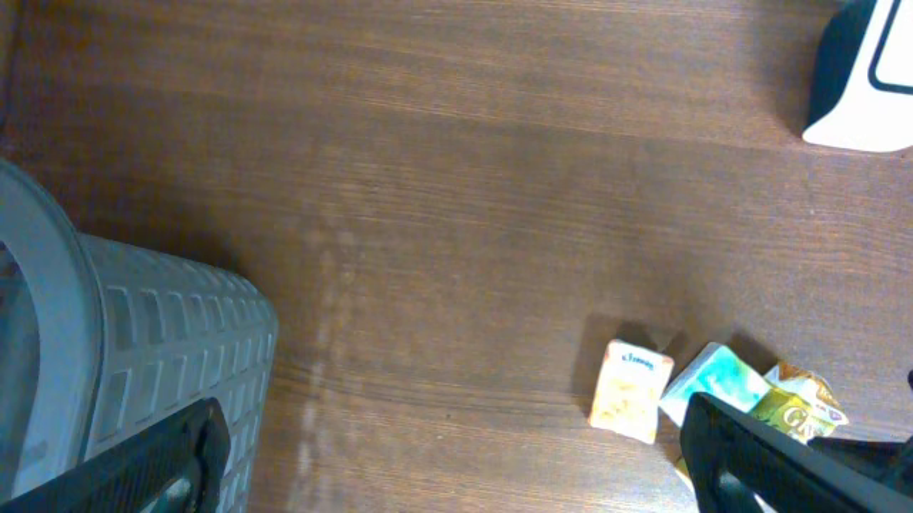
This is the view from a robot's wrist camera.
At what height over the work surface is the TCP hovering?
~33.1 centimetres.
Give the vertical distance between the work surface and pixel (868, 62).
~7.3 centimetres.
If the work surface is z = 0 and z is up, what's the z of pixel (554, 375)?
~0.0 centimetres.
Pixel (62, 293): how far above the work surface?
~26.7 centimetres.
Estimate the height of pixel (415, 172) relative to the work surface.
~0.0 centimetres.
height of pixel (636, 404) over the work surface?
~2.8 centimetres.
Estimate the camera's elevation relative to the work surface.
~42.9 centimetres.
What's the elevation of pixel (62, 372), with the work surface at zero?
~26.8 centimetres.
